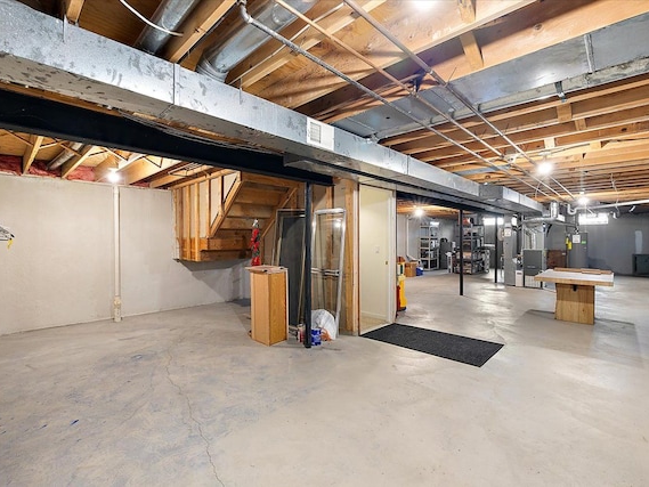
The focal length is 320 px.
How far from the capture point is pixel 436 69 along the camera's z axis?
1997 millimetres

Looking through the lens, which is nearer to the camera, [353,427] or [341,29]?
[341,29]

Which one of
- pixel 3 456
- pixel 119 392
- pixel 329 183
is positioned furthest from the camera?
pixel 329 183

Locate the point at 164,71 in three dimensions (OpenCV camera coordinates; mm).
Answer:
(-760, -821, 1548)

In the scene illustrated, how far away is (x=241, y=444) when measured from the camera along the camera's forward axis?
202 cm

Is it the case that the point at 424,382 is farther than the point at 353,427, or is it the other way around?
the point at 424,382

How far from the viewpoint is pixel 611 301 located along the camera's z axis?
641cm

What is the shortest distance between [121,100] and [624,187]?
8.60 meters

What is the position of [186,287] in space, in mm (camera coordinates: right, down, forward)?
(-2572, 827, 6060)

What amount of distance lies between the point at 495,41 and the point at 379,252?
11.1 ft

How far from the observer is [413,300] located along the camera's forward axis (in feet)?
21.8

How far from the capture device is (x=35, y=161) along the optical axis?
181 inches

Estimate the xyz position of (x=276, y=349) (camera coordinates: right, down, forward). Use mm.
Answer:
(-544, 1203, 3691)

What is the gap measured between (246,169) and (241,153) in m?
0.15

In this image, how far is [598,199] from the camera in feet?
26.7

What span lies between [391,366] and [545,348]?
76.0 inches

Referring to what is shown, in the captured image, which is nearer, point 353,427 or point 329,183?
point 353,427

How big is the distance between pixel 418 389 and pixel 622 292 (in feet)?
25.3

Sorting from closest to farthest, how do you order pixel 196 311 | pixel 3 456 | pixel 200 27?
pixel 200 27
pixel 3 456
pixel 196 311

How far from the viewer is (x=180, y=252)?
5887 millimetres

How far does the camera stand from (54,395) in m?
2.65

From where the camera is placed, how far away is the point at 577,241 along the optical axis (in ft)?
29.8

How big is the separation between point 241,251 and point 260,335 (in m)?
2.53
